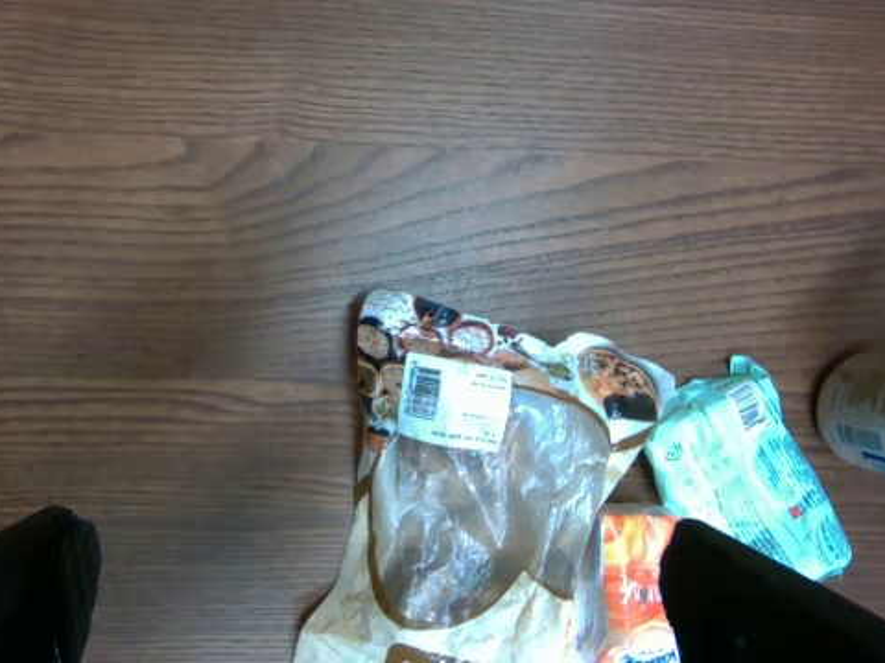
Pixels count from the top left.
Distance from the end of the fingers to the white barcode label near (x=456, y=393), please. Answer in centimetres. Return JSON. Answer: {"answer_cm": 17.9}
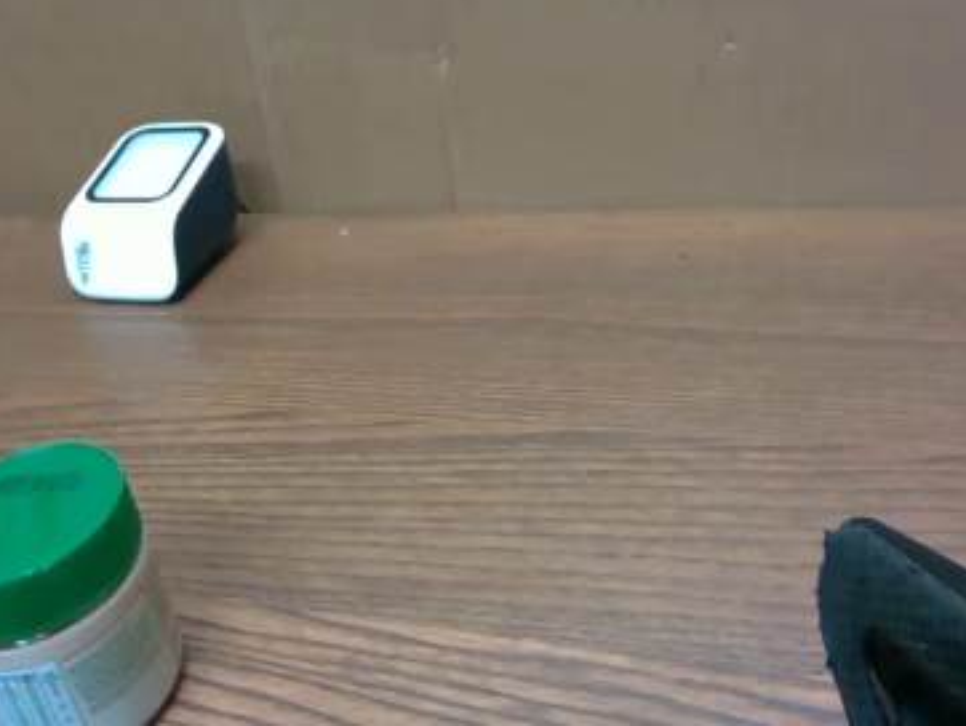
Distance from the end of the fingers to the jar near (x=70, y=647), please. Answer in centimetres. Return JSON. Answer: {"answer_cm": 21.3}
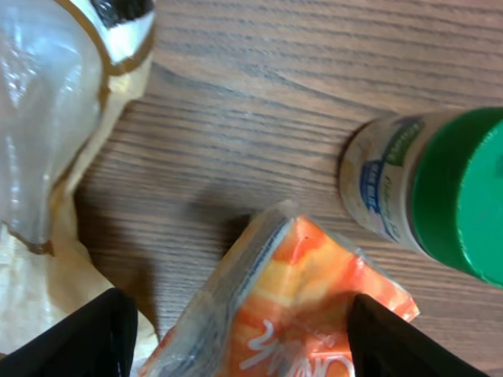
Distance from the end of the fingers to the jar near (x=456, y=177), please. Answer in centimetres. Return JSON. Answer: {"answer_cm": 8.4}
